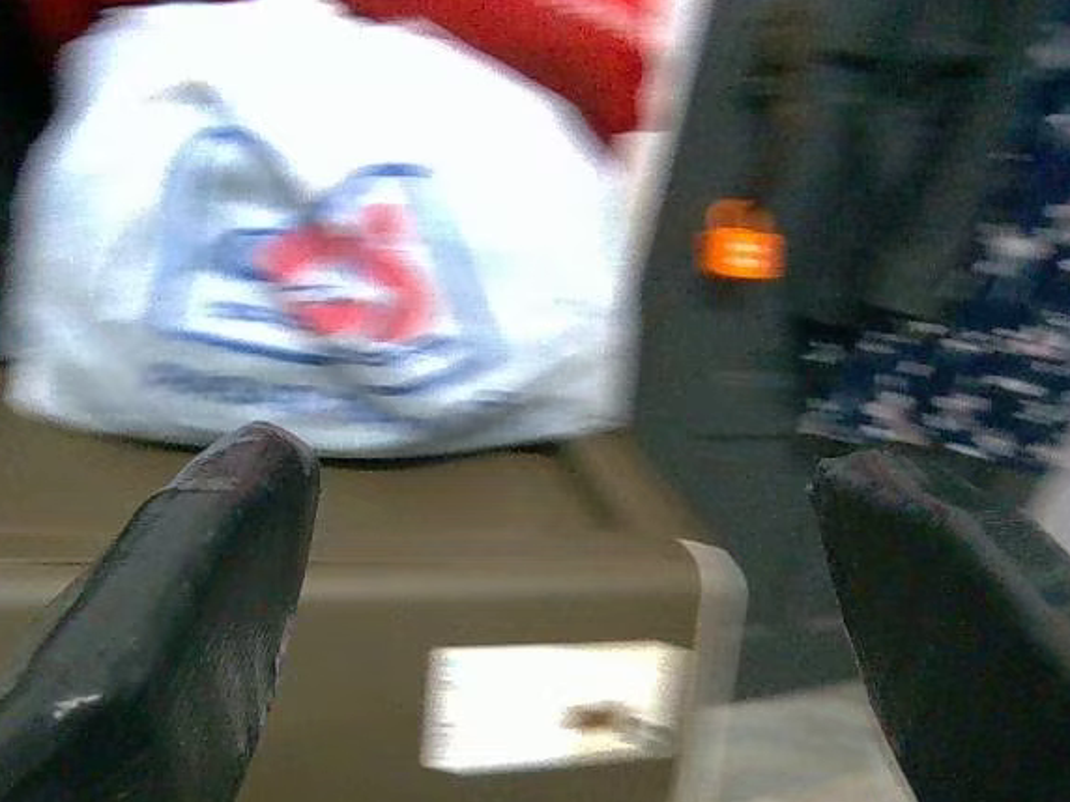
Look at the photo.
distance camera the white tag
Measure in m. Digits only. 0.320
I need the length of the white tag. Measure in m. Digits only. 0.110
